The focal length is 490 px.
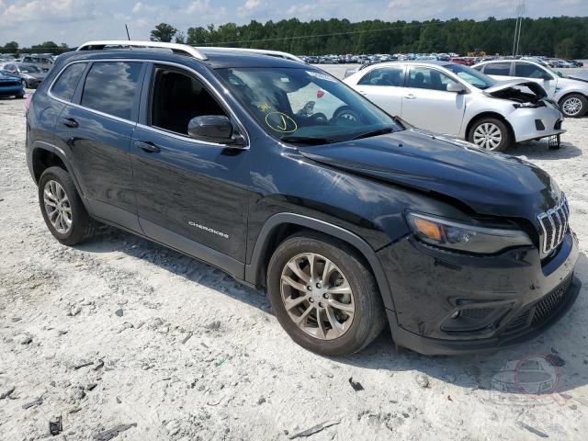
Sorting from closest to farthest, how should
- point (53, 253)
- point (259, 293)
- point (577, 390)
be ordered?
point (577, 390) → point (259, 293) → point (53, 253)

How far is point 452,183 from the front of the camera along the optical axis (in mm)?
2654

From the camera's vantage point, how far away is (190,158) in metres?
3.39

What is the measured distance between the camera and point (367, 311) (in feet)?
9.02

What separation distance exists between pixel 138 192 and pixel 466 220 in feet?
8.18

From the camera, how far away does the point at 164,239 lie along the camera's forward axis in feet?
12.4

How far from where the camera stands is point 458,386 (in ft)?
9.23

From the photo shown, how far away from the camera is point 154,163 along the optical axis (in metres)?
3.62

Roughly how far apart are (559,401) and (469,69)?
8.52 meters

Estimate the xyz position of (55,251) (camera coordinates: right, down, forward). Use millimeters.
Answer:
(-2339, 302, 4777)

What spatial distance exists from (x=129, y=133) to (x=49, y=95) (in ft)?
4.93

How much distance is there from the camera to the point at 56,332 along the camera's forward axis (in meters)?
3.41

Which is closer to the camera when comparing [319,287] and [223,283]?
[319,287]

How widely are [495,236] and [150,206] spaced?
250cm

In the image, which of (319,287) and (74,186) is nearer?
(319,287)

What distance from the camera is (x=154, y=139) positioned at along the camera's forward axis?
12.0 ft

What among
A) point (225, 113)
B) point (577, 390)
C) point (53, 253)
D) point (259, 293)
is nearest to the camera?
point (577, 390)

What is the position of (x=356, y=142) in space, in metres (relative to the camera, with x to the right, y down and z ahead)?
(0.41, -0.52, 3.23)

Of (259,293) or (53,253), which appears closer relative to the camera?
(259,293)

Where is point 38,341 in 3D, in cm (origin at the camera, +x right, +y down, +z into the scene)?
(-173, 82, 330)

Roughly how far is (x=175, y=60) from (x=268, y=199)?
1.45 metres

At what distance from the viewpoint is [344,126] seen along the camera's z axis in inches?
140

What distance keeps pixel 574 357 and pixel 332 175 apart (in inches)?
74.6
